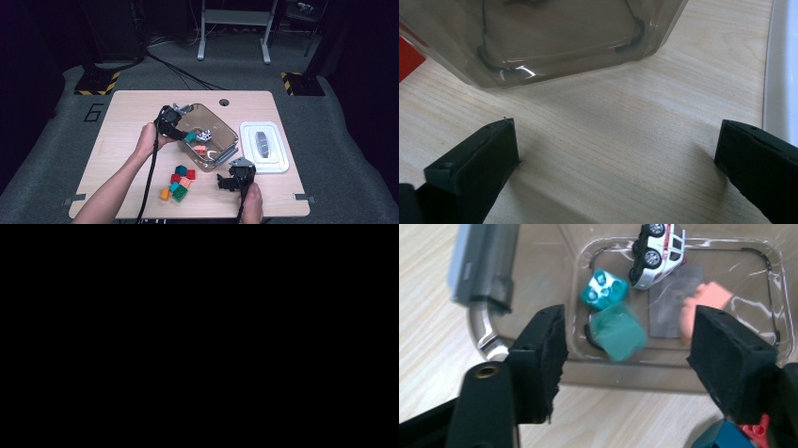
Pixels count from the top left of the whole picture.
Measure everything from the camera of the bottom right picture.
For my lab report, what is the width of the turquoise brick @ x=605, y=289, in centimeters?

3.4 cm

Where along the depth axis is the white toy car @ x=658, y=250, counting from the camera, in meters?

0.208 m

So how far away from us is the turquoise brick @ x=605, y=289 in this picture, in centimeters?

23.0 cm

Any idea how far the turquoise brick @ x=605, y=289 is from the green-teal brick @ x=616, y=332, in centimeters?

4.2 cm

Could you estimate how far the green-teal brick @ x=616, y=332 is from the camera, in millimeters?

214 mm

